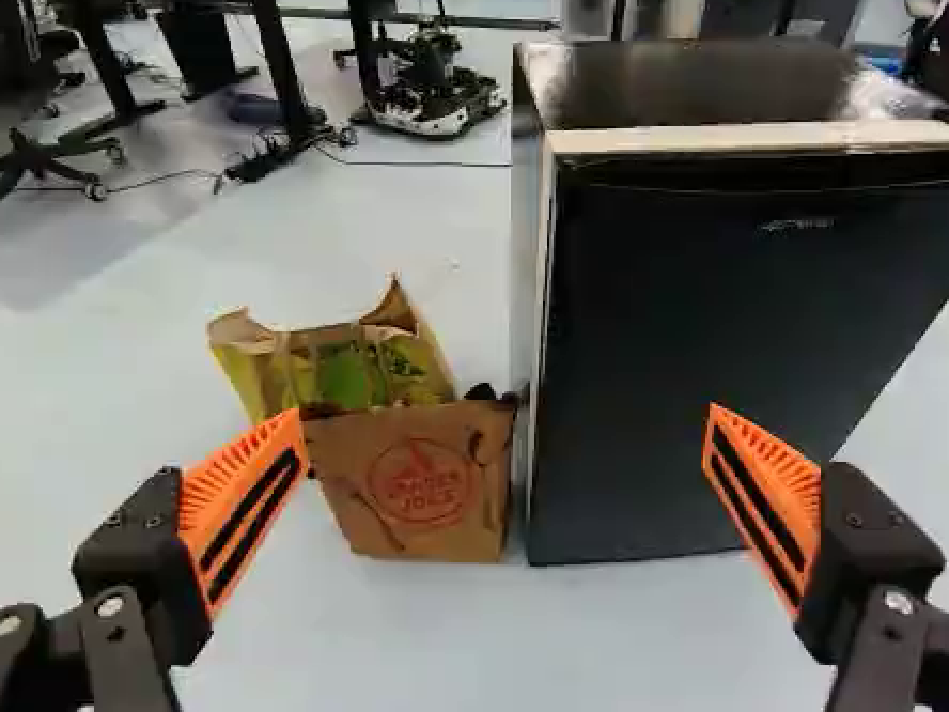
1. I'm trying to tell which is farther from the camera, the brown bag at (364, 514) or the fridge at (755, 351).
brown bag
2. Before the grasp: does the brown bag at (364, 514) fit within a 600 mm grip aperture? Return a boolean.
True
